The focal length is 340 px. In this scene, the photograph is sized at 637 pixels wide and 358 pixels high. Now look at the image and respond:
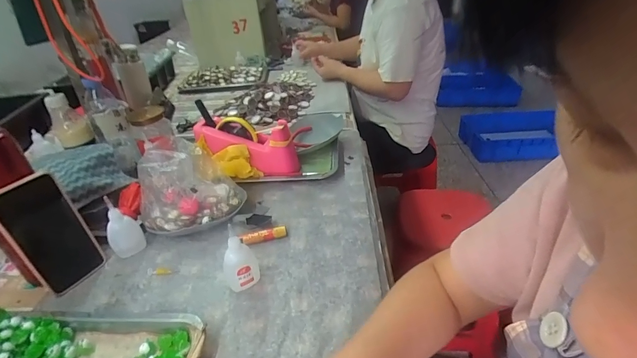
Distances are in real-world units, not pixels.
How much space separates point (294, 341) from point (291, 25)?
1633mm

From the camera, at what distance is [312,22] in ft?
6.061

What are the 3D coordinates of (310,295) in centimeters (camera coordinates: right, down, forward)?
(-1.0, 15.0, 43.6)

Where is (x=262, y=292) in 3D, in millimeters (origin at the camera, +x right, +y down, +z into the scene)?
(-73, 150, 448)

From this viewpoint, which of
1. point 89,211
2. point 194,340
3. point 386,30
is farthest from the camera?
point 386,30

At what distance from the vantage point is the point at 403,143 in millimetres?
1101

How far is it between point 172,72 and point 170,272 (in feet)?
3.286

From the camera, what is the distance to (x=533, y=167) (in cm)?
177.0

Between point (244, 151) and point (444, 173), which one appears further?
point (444, 173)

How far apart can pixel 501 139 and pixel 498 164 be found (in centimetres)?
20.1

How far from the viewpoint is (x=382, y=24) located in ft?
3.067

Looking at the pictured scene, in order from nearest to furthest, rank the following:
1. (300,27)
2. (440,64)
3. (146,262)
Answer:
1. (146,262)
2. (440,64)
3. (300,27)

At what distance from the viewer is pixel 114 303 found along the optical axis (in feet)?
1.465

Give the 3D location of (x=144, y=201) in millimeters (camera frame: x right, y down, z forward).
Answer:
(-277, 36, 540)

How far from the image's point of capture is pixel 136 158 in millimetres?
687

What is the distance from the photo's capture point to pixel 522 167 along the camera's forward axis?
1770mm

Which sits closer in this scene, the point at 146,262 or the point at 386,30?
the point at 146,262

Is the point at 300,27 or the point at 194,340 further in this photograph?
the point at 300,27

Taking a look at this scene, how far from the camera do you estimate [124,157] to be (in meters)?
0.665

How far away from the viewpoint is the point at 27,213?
587mm

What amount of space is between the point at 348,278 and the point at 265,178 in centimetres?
26.7

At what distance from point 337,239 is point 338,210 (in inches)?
2.54

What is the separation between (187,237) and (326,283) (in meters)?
0.241
